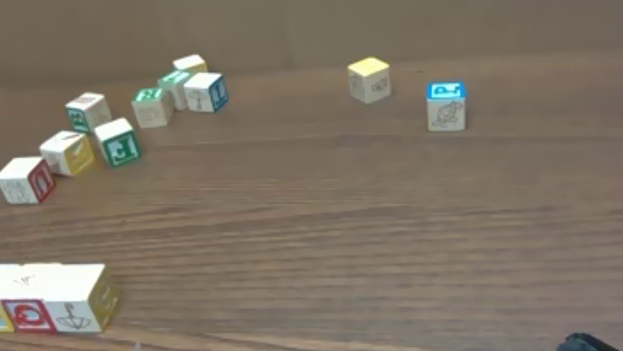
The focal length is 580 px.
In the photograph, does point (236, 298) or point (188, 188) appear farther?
point (188, 188)

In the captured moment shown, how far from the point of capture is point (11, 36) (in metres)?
0.692

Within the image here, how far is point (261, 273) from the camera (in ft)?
1.216

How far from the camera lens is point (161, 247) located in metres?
0.407

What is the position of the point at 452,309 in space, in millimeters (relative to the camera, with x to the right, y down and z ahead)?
(77, 74, 327)

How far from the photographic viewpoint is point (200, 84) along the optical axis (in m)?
0.562

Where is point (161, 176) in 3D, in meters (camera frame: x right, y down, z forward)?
(-0.129, 0.001, 0.489)

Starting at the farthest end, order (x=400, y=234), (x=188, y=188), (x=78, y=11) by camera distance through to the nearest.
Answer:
(x=78, y=11)
(x=188, y=188)
(x=400, y=234)

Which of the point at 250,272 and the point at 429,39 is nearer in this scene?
the point at 250,272

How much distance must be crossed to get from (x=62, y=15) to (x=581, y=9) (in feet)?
1.854

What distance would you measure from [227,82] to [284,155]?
184 mm

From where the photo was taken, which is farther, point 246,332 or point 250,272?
point 250,272

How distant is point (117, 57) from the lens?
0.679 meters

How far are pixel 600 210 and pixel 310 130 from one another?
0.793 ft

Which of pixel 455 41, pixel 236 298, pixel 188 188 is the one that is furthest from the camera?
pixel 455 41

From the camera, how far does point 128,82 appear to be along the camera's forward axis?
685mm

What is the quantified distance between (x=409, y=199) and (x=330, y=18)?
267 mm

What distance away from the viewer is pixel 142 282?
0.379 m

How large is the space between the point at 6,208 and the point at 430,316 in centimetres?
36.7

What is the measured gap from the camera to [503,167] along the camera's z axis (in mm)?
431

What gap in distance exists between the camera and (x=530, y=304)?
322 millimetres

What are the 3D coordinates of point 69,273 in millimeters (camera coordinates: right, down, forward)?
(-149, 61, 348)

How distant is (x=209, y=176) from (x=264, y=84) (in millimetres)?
174
